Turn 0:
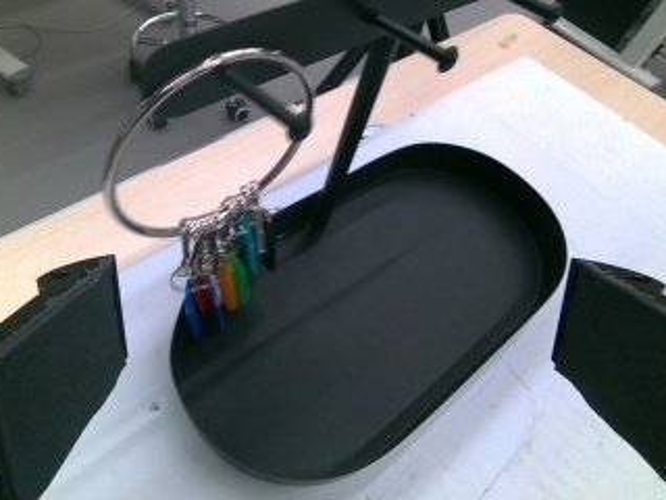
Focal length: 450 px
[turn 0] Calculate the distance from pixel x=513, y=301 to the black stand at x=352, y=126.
I get 17.8 cm.
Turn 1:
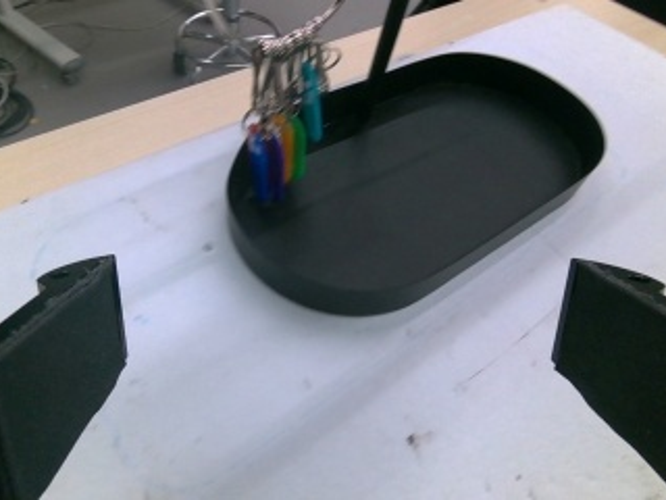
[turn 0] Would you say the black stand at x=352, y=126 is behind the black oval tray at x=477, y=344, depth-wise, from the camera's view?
no
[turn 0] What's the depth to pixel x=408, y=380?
28.6 cm.
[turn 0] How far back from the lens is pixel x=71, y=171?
It's roughly 111.6 cm from the lens.
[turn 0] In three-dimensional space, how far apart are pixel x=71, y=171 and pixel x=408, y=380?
Roughly 113.8 cm.
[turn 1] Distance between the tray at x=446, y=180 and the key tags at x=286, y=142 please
They're about 12.8 cm apart.
